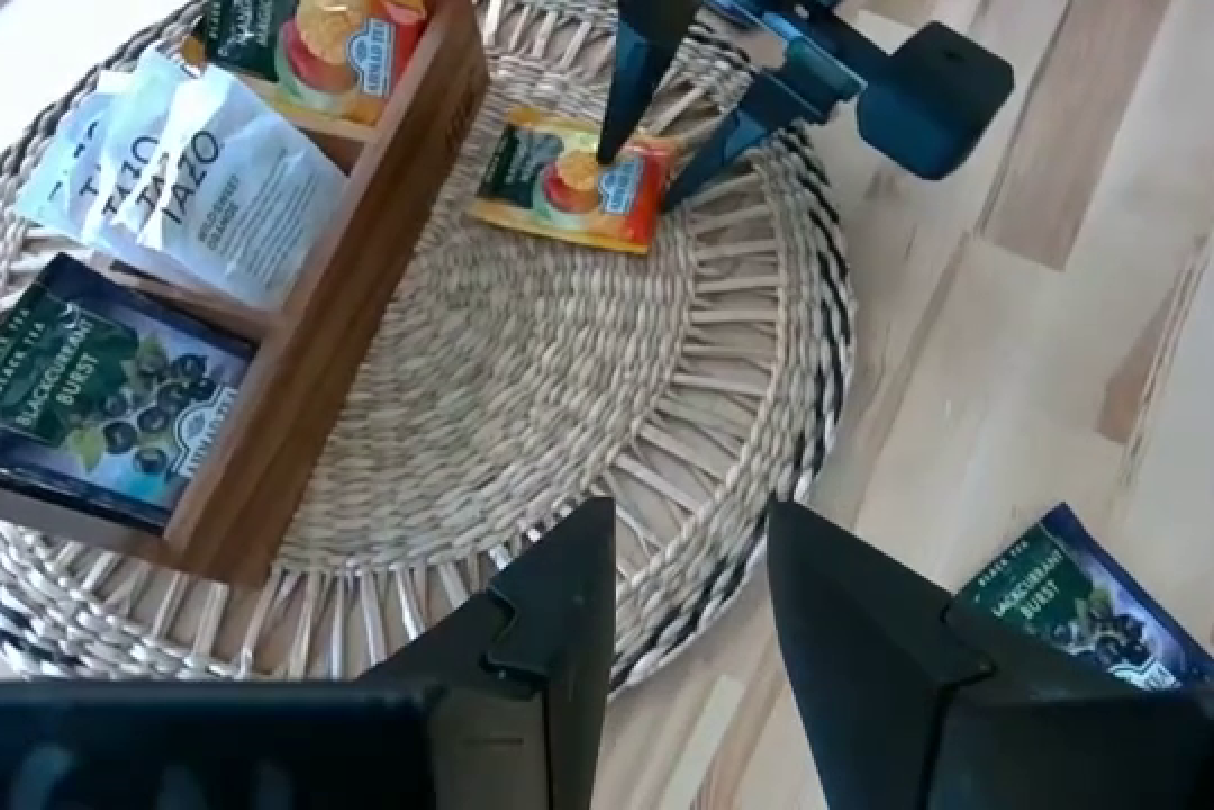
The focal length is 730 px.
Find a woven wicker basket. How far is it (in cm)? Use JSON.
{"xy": [587, 428], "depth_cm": 27.3}
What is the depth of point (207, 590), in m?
0.252
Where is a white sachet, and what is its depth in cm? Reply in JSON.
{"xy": [183, 167], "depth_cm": 22.3}
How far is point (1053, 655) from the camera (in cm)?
6.4
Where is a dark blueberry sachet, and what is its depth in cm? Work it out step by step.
Position in the image: (82, 394)
Opposite edges: (43, 493), (138, 294)
Apparent size = √((138 − 43)² + (493 − 294)²) = 221 px
Actual size ≈ 6.7 cm
Distance = focal length × actual size / apparent size = 730 × 6.7 / 221 = 22.1 cm
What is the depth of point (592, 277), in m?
0.299
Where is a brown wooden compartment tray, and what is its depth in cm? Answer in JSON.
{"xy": [342, 268], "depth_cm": 25.6}
